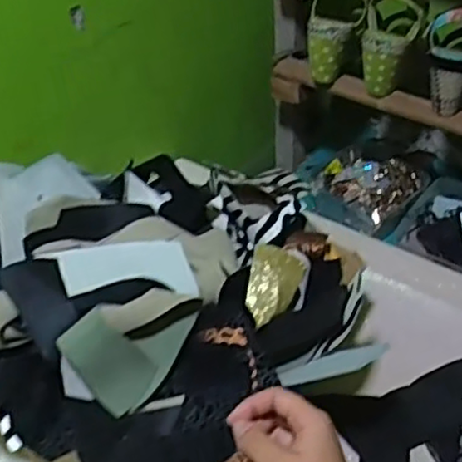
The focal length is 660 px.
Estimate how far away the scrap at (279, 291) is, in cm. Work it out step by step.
Edges: (276, 246), (258, 328)
Actual size ≈ 8.1 cm
Apparent size = √((276 - 258)² + (328 - 246)²) = 84 px
Distance = focal length × actual size / apparent size = 660 × 8.1 / 84 = 63.6 cm
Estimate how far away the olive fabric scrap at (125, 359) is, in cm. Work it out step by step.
Edges: (56, 342), (184, 342)
Actual size ≈ 10.7 cm
Apparent size = 184 - 56 = 128 px
Distance = focal length × actual size / apparent size = 660 × 10.7 / 128 = 55.2 cm
